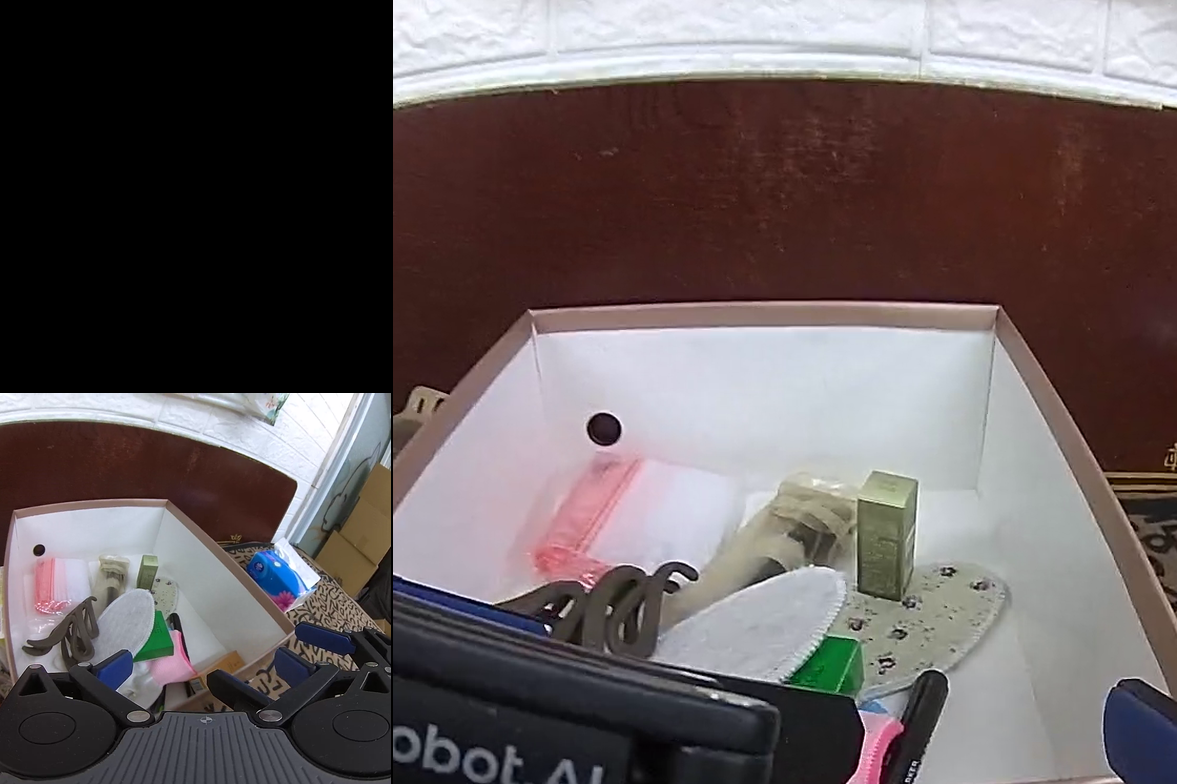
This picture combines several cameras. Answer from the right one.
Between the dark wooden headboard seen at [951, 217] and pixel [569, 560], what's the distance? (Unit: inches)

Approximately 10.1 in.

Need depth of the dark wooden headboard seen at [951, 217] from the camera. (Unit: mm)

Approximately 397 mm.

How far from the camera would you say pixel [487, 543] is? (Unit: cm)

Approximately 34.6 cm.

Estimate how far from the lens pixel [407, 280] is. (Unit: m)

Approximately 0.417 m.

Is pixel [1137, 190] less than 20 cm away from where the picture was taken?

No.

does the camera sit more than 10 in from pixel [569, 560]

Yes.

